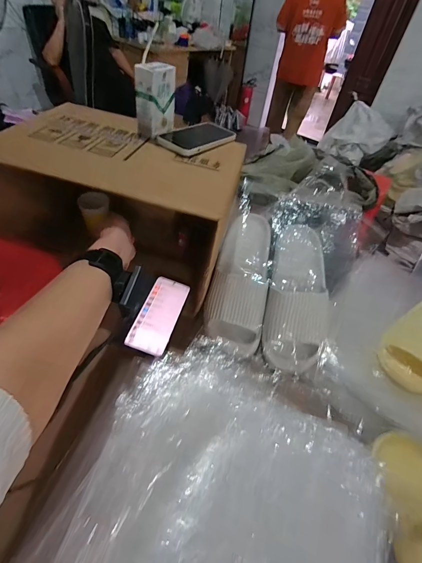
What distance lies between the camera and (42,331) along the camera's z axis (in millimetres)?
250

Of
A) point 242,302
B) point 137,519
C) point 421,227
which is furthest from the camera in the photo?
point 421,227

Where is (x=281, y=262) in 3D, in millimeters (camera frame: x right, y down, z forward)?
(135, -36, 546)

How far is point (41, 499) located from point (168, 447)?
167 mm

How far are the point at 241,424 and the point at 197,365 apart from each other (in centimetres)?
11.0

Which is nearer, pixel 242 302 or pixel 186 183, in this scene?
pixel 186 183

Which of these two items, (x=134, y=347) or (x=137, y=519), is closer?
(x=137, y=519)

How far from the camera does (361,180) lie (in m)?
1.151

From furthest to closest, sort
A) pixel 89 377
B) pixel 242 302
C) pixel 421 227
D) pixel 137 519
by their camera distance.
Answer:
pixel 421 227
pixel 242 302
pixel 89 377
pixel 137 519

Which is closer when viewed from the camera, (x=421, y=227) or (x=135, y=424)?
(x=135, y=424)

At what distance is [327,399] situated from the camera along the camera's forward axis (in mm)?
472

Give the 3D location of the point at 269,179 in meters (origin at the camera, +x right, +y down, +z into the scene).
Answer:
(0.189, -0.329, 0.913)

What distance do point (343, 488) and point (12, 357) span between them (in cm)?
40.3

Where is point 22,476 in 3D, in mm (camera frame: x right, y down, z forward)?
(-242, 251, 365)

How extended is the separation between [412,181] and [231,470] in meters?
2.681

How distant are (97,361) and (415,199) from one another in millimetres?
2402

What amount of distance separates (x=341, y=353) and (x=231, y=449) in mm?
914

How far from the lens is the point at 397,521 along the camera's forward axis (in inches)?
13.68

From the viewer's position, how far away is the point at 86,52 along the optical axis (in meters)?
1.543

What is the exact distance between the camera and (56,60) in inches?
82.01

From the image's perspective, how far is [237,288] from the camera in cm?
52.8

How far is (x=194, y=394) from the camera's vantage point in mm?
404

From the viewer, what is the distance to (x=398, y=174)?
2356 mm
